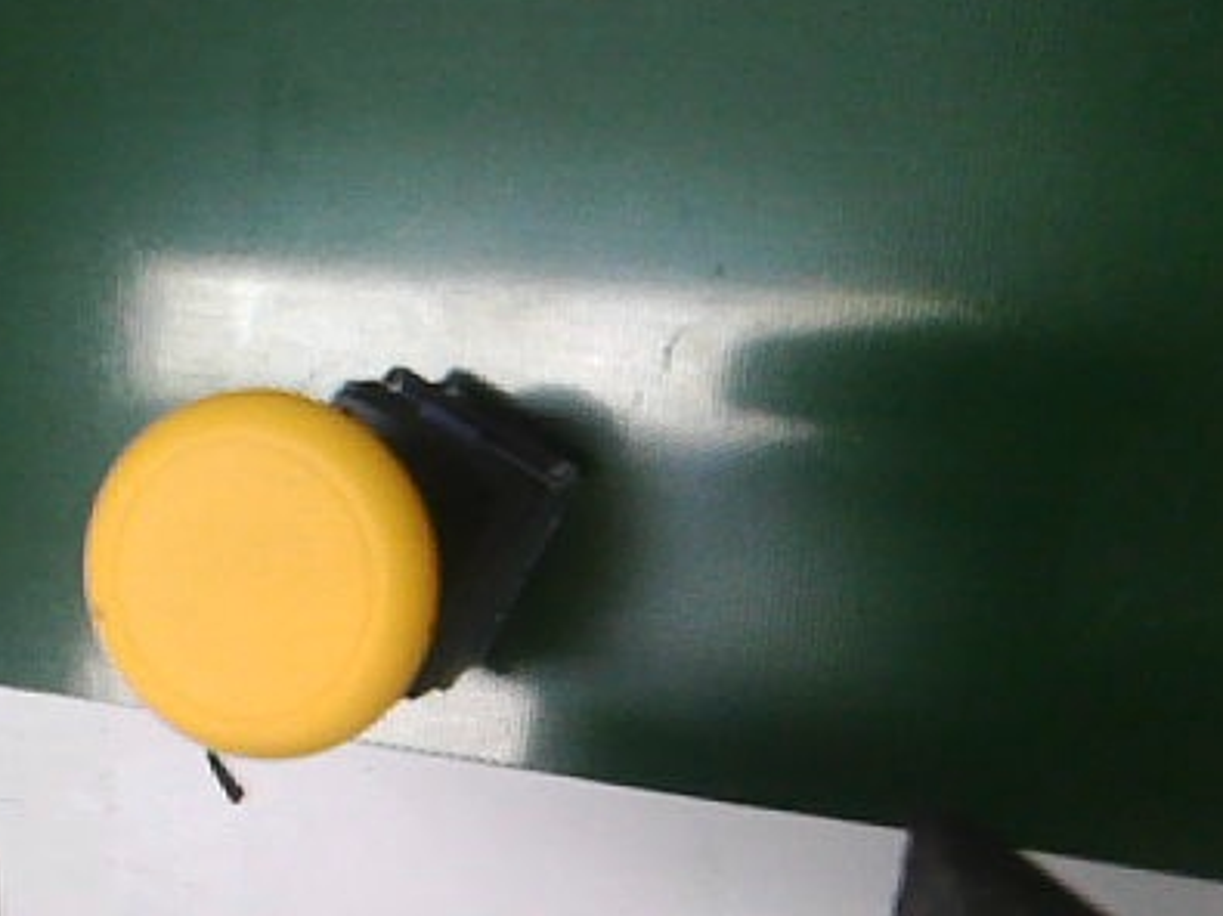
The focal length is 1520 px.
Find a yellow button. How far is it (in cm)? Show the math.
Location: (264, 555)
Edge pixels: (181, 409), (346, 739)
Apparent span = √((346 − 181)² + (739 − 409)²) = 369 px
Actual span ≈ 3.6 cm
Distance from the camera = focal length × actual span / apparent span = 1520 × 3.6 / 369 = 14.8 cm
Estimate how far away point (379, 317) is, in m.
0.224
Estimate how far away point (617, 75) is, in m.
0.210
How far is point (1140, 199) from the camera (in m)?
0.192
